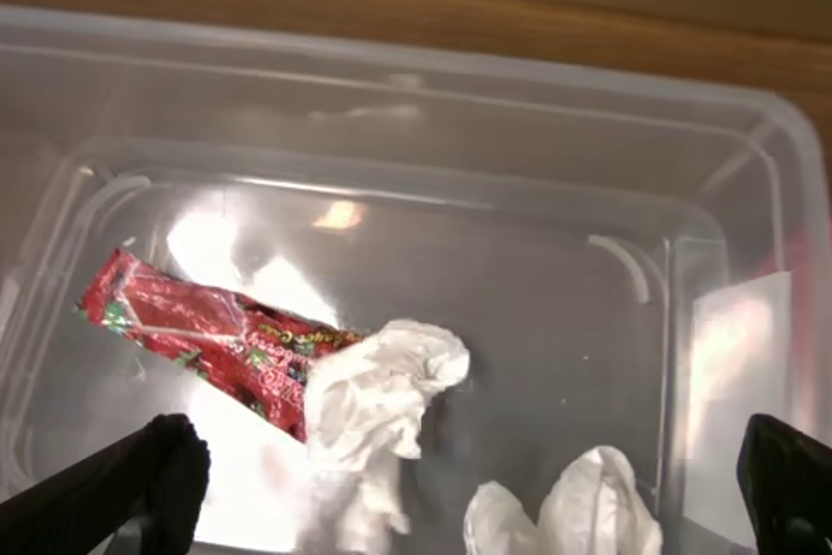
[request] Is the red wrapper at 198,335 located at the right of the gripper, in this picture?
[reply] no
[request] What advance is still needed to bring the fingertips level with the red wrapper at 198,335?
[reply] Approximately 12.4 cm.
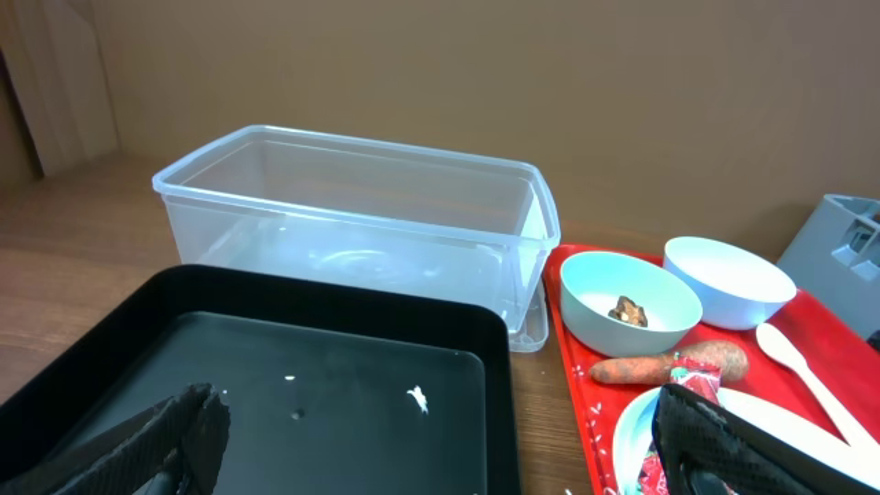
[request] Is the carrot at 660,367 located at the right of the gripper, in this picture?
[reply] yes
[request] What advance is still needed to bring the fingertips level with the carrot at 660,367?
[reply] Approximately 19.5 cm.
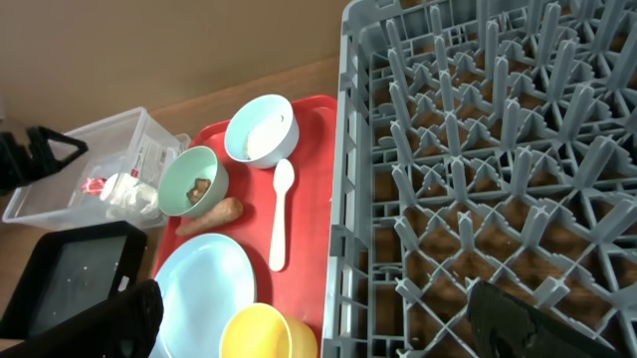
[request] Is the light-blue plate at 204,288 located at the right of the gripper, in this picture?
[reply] no
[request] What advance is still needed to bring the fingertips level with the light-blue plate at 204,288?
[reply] Approximately 26.5 cm.
